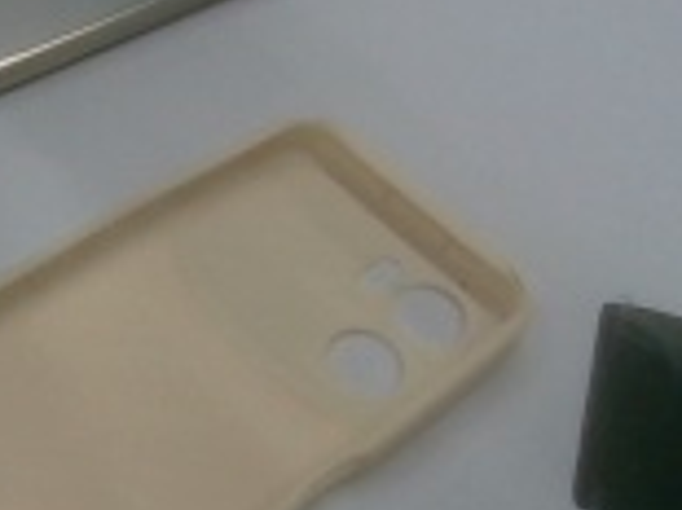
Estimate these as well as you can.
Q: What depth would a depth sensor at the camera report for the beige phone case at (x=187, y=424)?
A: 19.8 cm
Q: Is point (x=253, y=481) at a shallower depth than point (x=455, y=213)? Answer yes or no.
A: yes
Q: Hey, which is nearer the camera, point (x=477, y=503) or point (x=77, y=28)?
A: point (x=477, y=503)
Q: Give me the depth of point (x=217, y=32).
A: 27.8 cm
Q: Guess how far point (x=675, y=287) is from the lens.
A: 24.5 cm
